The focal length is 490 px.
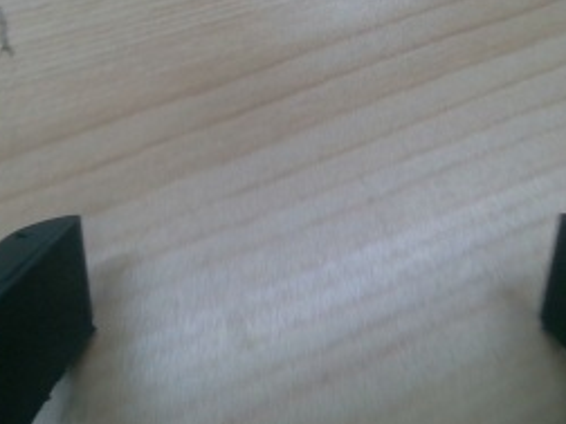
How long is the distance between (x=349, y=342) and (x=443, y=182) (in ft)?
0.14

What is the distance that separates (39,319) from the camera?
0.07 metres

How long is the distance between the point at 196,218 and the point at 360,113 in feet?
0.15

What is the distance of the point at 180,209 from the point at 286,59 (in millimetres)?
49

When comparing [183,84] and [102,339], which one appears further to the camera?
[183,84]

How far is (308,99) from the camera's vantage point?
119 mm

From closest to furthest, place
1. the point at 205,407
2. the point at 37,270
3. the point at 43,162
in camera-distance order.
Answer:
the point at 37,270 → the point at 205,407 → the point at 43,162

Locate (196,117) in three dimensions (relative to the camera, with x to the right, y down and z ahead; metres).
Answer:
(-0.021, -0.023, 0.116)

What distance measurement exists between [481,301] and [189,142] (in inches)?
2.82

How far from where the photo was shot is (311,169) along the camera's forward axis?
111mm

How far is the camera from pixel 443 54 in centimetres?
12.6

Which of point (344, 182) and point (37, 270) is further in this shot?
point (344, 182)

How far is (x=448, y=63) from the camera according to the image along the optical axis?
12.5 cm

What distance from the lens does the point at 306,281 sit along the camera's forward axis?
0.328ft

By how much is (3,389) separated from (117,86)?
3.17 inches

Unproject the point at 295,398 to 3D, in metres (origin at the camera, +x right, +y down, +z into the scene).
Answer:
(0.002, 0.034, 0.089)

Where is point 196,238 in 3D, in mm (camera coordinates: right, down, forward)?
(-18, 6, 102)

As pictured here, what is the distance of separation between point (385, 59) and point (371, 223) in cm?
4.6

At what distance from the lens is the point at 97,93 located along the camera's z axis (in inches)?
4.67

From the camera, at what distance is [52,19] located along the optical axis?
0.13m

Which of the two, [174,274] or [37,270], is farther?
[174,274]

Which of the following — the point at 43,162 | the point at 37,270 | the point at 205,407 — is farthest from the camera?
the point at 43,162

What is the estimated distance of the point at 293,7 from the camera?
132 mm
